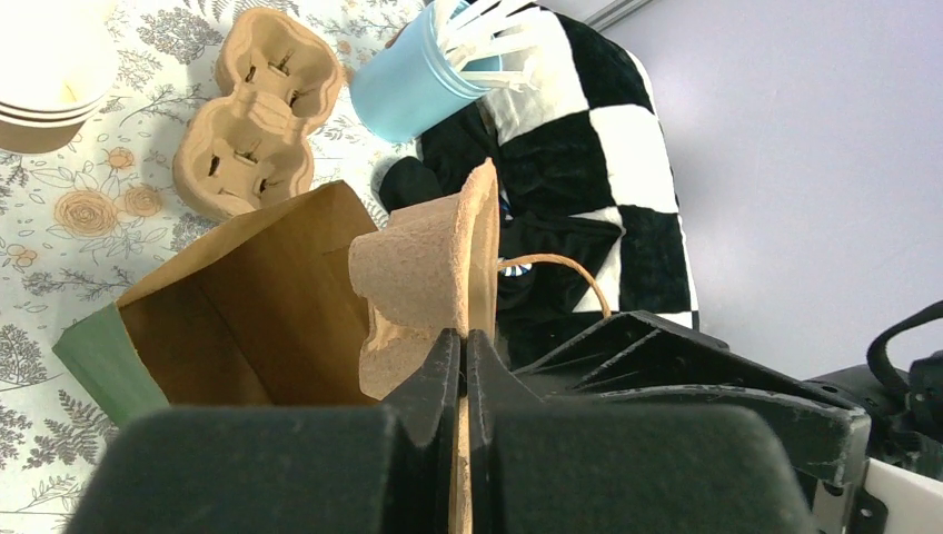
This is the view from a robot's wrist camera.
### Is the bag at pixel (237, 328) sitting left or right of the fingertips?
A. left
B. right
A.

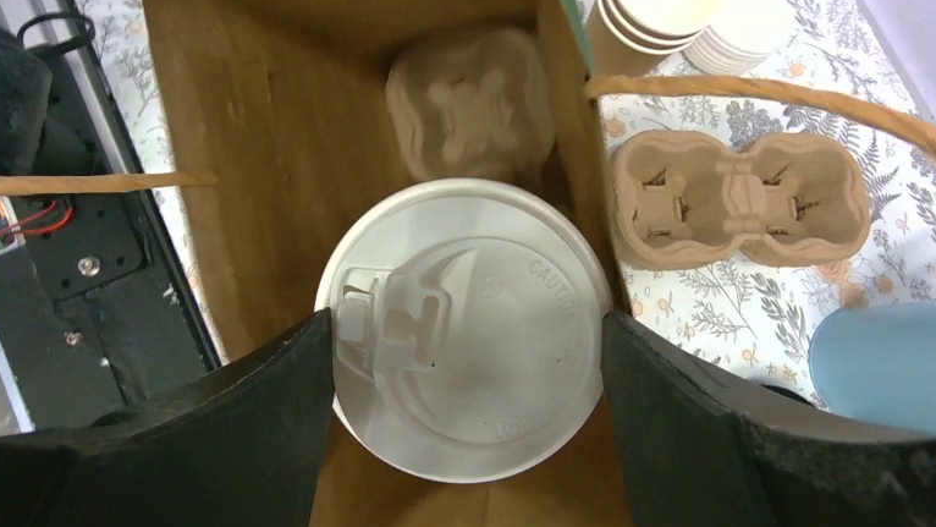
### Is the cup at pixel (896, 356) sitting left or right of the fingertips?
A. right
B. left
A.

